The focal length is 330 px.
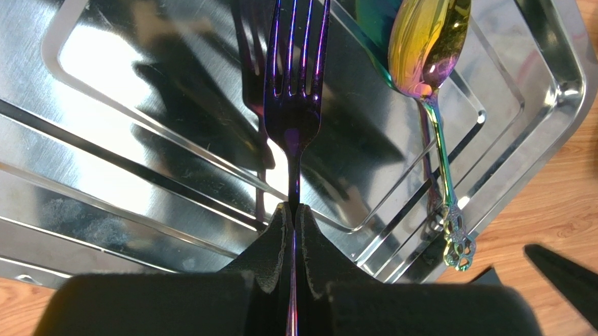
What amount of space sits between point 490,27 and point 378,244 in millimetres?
143

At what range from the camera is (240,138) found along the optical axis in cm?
15.5

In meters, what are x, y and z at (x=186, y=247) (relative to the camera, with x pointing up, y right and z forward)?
(-0.042, -0.059, 0.172)

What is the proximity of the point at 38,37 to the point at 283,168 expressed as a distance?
0.361ft

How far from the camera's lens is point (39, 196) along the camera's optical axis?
0.136 metres

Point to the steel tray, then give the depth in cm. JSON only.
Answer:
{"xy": [80, 173], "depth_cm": 13.7}

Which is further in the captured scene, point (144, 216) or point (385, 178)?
point (385, 178)

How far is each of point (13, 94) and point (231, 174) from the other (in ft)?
0.289

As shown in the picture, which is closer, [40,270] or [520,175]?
[40,270]

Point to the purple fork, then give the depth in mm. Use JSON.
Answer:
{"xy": [295, 97], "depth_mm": 129}

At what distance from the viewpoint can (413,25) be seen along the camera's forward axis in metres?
0.141

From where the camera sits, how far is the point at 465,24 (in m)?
0.142

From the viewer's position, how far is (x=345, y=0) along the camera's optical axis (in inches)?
5.62

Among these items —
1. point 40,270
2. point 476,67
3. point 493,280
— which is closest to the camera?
point 40,270

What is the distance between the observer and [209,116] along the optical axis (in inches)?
5.73

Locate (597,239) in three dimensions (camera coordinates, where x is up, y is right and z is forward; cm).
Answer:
(-7.2, 30.2, 33.4)

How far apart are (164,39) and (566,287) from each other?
8.38 inches

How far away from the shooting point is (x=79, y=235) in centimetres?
14.9

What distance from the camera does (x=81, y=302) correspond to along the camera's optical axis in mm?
31
